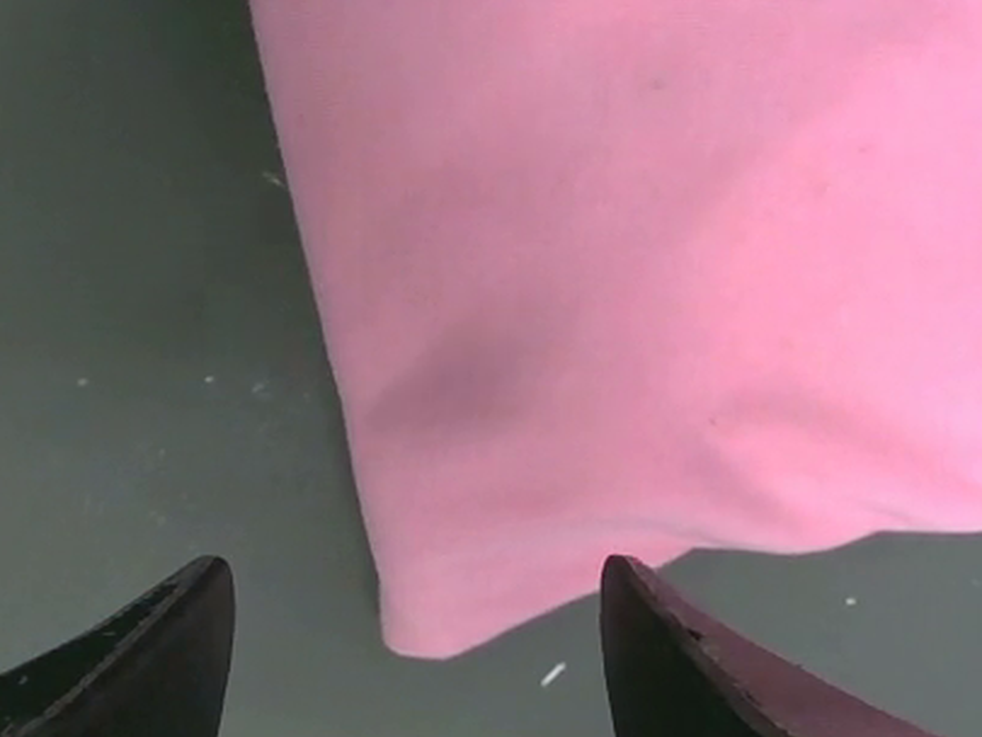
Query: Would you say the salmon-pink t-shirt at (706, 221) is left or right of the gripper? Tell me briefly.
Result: Easy: right.
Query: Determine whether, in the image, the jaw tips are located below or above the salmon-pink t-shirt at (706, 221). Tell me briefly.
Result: The jaw tips appear below the salmon-pink t-shirt at (706, 221) in the image.
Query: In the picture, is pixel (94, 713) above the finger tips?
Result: No.
